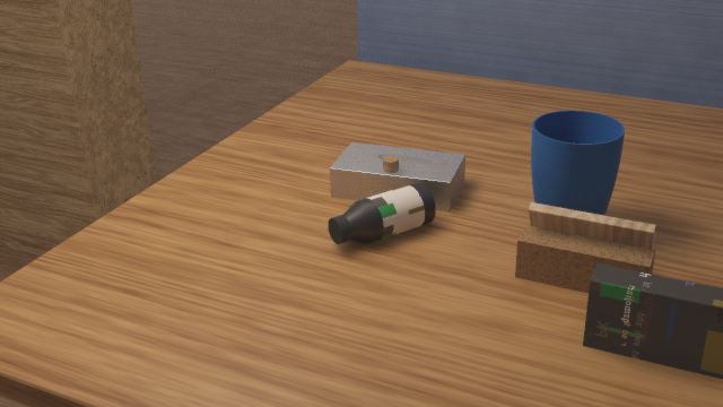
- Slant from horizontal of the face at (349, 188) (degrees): 90
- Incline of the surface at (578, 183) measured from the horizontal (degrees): 85
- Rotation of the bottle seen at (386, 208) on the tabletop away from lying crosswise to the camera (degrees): 32
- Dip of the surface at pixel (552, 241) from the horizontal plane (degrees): 1
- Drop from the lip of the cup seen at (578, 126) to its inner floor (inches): 4.8
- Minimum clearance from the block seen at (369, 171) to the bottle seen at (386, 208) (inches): 0.6
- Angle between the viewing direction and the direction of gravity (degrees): 63
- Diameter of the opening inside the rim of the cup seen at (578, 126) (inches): 3.7
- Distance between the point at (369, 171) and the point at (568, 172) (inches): 9.8
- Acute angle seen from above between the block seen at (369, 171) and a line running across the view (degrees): 18
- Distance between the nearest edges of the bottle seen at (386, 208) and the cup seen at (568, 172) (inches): 4.4
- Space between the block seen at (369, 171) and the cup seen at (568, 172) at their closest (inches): 3.8
